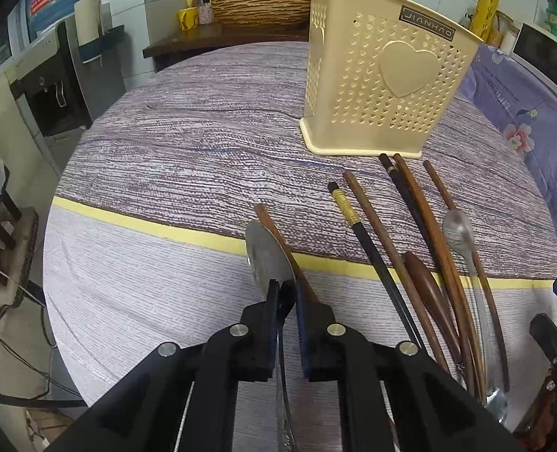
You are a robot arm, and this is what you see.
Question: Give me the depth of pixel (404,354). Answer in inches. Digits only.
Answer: 2.4

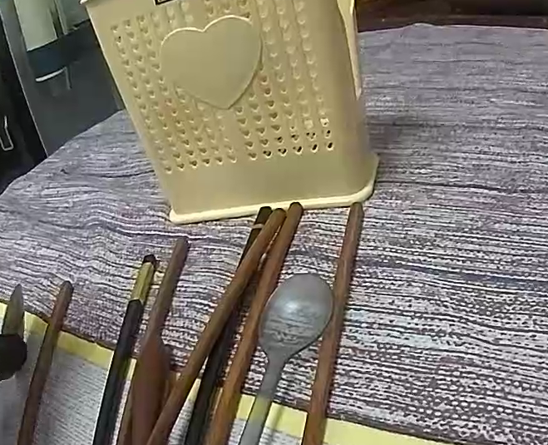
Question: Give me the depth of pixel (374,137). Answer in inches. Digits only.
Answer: 14.2

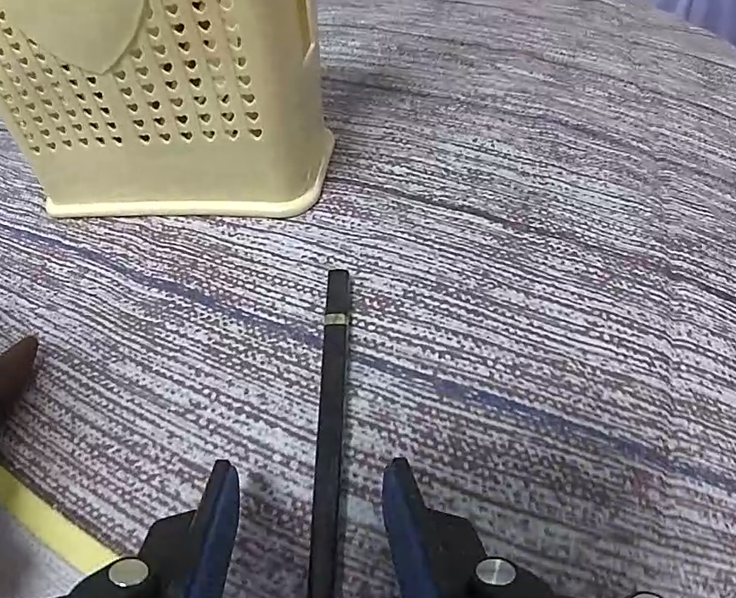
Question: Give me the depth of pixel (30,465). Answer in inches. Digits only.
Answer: 5.2

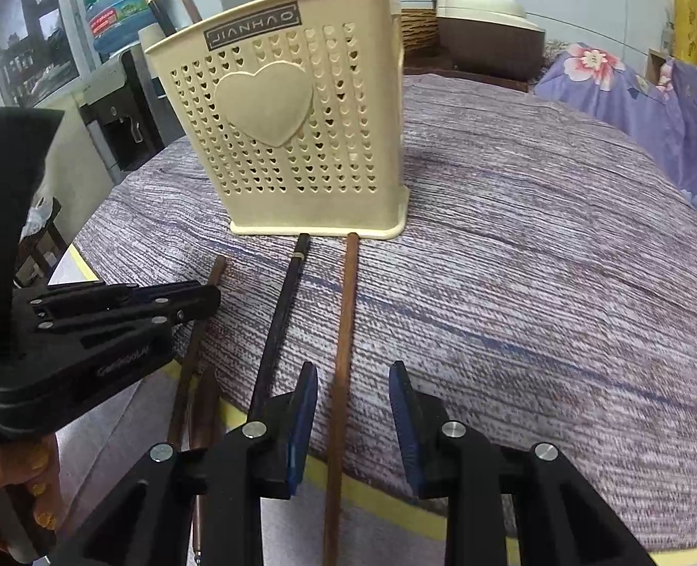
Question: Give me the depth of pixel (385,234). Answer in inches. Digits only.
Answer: 7.8

